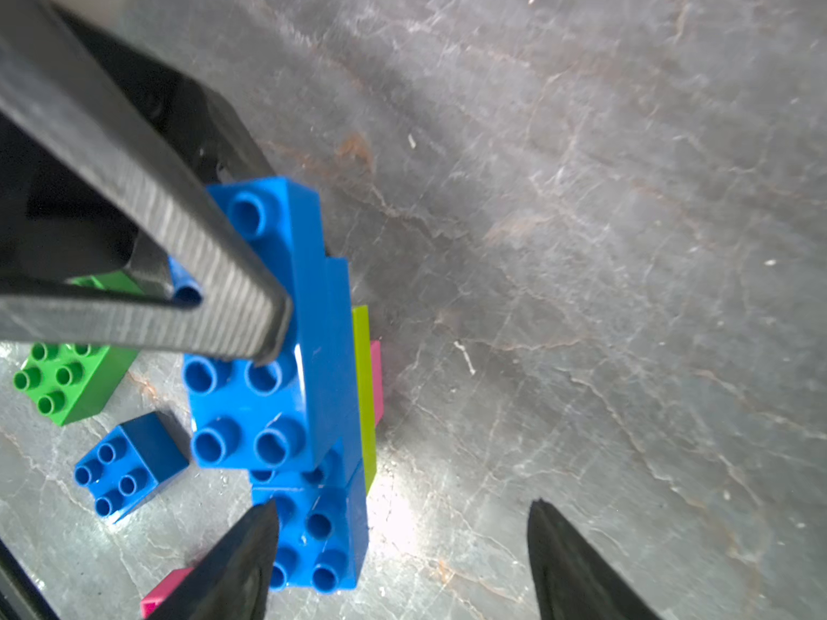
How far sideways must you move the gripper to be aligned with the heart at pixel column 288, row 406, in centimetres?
It's 2.8 cm left.
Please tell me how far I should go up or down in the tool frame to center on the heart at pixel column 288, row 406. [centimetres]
3.2 cm up in the tool frame.
